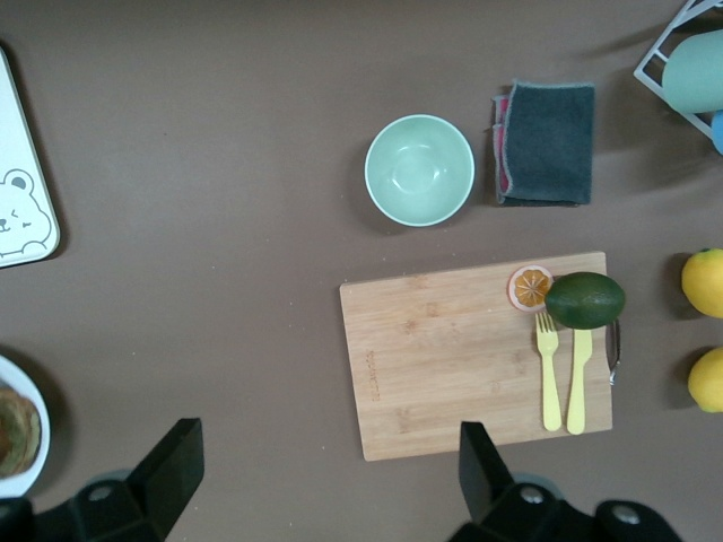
[request] what depth is the surface at [328, 482] at
No need to be exact.
[reply] The surface at [328, 482] sits about 59 centimetres away.
[request] Please report the distance between the lens and the surface at [89, 410]. No need to be exact.
[reply] It's about 58 centimetres away.
[request] the depth at the surface at [356, 216]? No need to be exact.
[reply] Depth: 54 centimetres.
[request] I'd like the distance from the camera to the surface at [702, 262]. No need to be exact.
[reply] Estimated at 51 centimetres.
[request] Measure the surface at [280, 145] to the surface at [356, 216], straight line. No need to be exact.
[reply] approx 12 centimetres
